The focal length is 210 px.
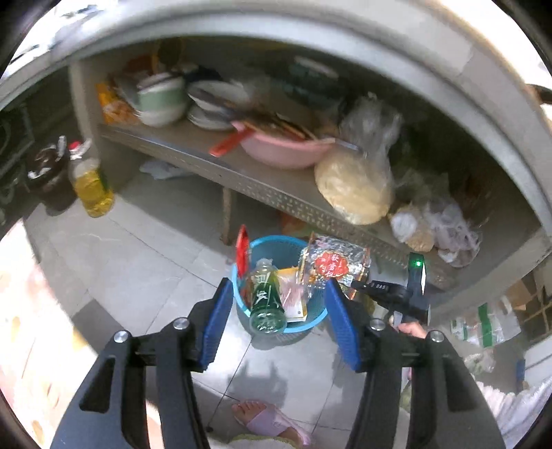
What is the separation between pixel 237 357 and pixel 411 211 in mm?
621

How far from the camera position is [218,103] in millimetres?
395

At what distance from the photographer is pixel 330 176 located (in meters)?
0.445

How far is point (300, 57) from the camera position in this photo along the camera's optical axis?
48.1 centimetres

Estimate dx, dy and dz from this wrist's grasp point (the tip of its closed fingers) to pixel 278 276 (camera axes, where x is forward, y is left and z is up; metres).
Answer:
(0.372, -0.008, -0.069)

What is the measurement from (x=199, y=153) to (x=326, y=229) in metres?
0.361

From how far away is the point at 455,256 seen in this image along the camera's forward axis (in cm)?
41.8

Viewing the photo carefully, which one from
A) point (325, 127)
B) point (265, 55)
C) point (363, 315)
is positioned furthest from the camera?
point (265, 55)

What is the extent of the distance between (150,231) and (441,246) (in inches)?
38.42

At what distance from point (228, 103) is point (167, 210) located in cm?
56.6

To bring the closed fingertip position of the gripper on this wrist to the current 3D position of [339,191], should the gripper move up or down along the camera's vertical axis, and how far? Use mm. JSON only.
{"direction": "up", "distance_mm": 124}

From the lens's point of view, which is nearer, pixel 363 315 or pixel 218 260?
pixel 363 315

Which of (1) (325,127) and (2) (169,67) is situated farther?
(2) (169,67)

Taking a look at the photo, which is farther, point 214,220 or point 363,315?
point 214,220

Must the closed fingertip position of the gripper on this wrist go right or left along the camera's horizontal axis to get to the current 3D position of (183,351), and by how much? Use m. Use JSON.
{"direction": "left", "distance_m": 0.034}

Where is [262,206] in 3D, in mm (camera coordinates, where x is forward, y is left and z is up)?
(879, 57, 110)

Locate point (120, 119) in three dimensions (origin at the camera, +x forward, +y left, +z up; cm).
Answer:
(50.8, 53.9, 39.3)

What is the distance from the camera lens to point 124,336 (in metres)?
0.063

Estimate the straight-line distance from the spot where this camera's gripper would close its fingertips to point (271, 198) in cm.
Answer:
36.5

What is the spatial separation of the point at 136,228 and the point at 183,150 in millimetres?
451

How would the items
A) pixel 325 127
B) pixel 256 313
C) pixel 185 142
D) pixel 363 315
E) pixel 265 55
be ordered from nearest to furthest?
pixel 363 315 → pixel 256 313 → pixel 325 127 → pixel 185 142 → pixel 265 55

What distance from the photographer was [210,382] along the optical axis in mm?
491

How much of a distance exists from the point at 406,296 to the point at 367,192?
23.3 centimetres

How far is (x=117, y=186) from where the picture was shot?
78.6 cm

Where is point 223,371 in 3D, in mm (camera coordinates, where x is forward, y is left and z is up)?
(521, 157, -411)

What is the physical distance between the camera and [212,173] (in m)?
0.493

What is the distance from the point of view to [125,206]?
0.771 meters
